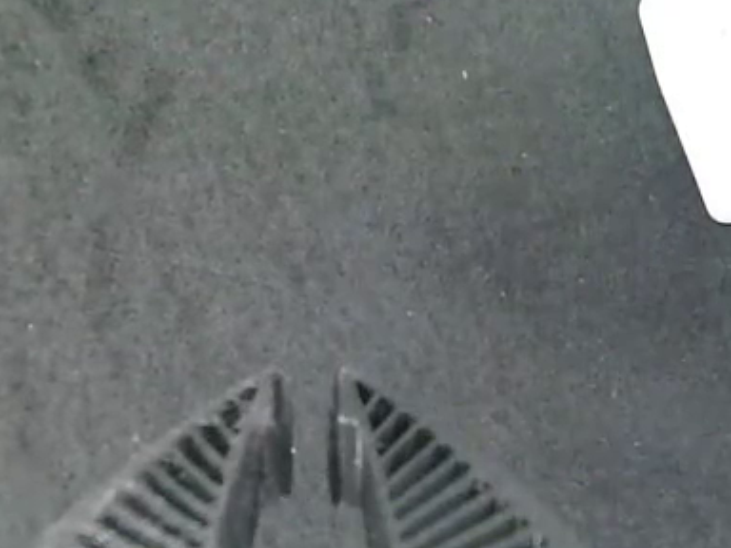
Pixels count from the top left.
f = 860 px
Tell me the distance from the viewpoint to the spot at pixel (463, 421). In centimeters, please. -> The spot at pixel (463, 421) sits 16.9 centimeters from the camera.
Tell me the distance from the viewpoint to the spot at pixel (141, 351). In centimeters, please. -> The spot at pixel (141, 351) sits 18.0 centimeters from the camera.
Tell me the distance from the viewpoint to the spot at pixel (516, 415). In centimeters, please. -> The spot at pixel (516, 415) sits 16.8 centimeters from the camera.
